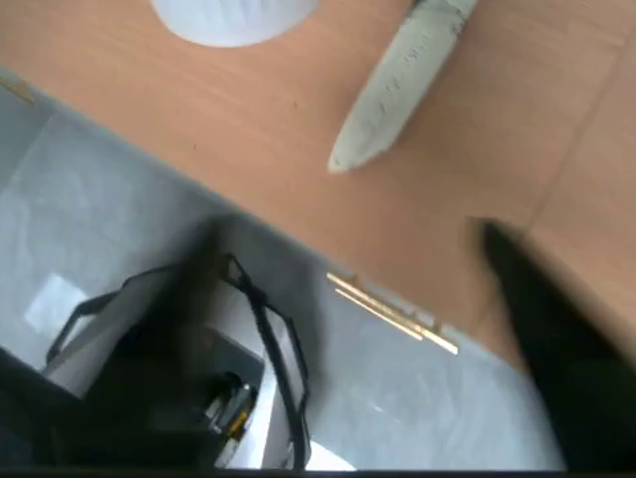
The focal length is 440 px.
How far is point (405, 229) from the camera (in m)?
0.306
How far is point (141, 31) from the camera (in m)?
0.346
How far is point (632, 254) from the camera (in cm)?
29.3
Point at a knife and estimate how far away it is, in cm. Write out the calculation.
Location: (405, 83)
Edge pixels: (375, 68), (423, 97)
Span in the image = √((423 - 375)² + (97 - 68)²) = 56 px
True span ≈ 4.3 cm
Distance = focal length · true span / span in the image = 440 · 4.3 / 56 = 33.8 cm
